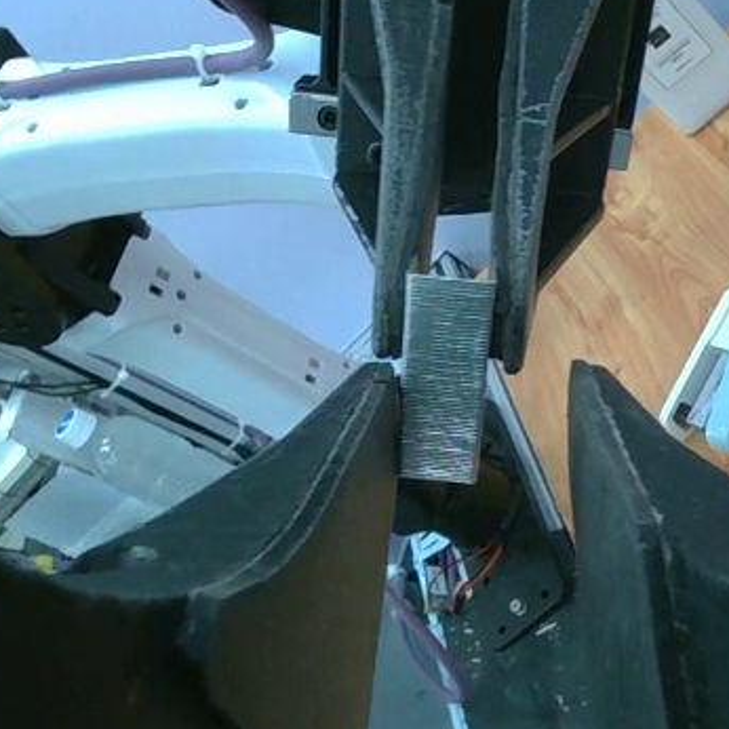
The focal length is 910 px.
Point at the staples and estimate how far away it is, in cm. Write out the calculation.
Position in the image: (445, 382)
Edges: (435, 482), (451, 276)
Apparent size = √((451 − 435)² + (482 − 276)²) = 207 px
True size ≈ 3.2 cm
Distance = focal length × true size ÷ apparent size = 910 × 3.2 ÷ 207 = 14.1 cm
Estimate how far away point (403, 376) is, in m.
0.132
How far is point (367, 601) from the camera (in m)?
0.104
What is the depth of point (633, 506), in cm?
8.5
